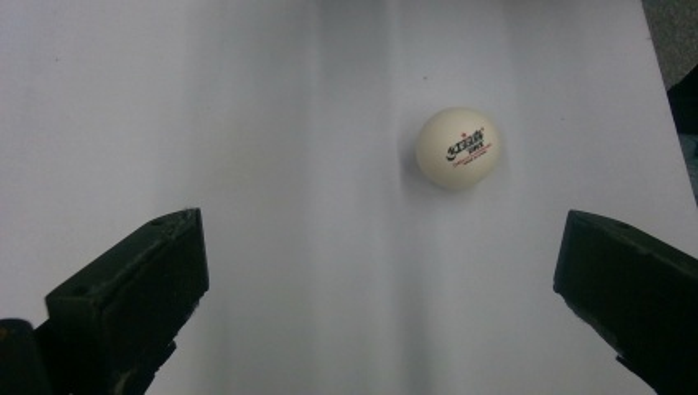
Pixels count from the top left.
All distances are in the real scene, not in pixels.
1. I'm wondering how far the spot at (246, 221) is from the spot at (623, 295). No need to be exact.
approx. 18 centimetres
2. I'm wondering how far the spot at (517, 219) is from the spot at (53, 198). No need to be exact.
approx. 29 centimetres
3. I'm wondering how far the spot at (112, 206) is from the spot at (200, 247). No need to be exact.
approx. 18 centimetres
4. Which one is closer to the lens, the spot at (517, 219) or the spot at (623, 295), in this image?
the spot at (623, 295)
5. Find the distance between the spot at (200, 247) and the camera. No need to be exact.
approx. 8 centimetres
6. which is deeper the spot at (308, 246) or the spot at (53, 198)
the spot at (53, 198)
